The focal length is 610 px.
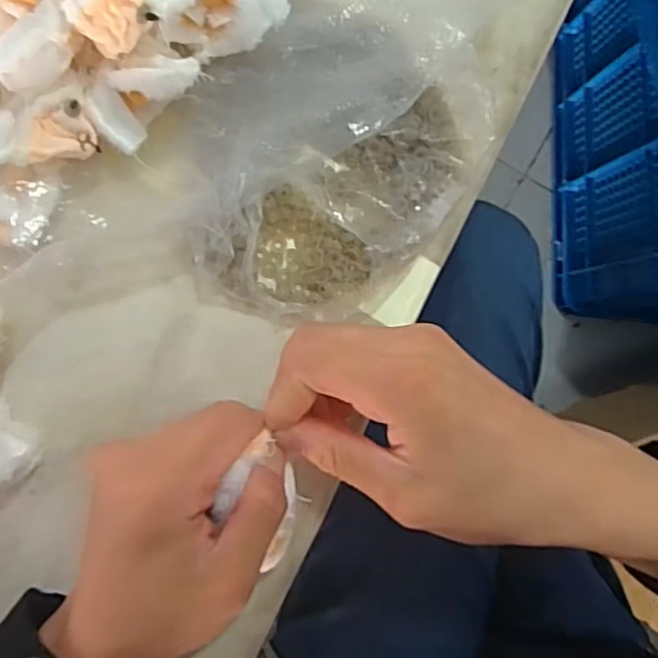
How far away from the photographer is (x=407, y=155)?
334 millimetres

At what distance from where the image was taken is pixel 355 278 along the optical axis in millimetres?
332

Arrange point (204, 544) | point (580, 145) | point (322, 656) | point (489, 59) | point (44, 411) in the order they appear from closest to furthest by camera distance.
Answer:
point (204, 544) → point (44, 411) → point (489, 59) → point (322, 656) → point (580, 145)

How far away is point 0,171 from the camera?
29.0cm

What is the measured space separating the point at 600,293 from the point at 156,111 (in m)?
0.859

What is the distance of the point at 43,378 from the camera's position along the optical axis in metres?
0.315

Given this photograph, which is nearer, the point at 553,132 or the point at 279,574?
the point at 279,574

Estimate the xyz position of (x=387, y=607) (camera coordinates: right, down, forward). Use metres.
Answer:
(0.031, 0.160, 0.412)

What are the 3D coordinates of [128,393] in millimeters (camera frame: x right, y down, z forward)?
(-105, 31, 318)

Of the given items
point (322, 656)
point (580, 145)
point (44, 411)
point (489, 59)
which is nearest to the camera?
point (44, 411)

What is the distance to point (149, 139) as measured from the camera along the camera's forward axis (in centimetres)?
30.5

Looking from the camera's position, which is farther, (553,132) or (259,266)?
(553,132)

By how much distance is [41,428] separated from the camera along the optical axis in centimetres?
31.0

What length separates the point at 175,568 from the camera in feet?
0.829

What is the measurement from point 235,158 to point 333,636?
0.981 ft

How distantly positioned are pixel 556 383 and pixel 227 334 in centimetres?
89.4

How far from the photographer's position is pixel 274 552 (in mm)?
292

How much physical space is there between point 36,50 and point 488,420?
25.4 centimetres

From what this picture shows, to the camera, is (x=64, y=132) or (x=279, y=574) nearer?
(x=64, y=132)

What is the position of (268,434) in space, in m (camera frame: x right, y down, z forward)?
(-0.028, 0.044, 0.282)

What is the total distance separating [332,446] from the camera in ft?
0.894

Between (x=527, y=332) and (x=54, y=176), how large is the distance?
0.310 meters

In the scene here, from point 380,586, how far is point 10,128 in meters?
0.341
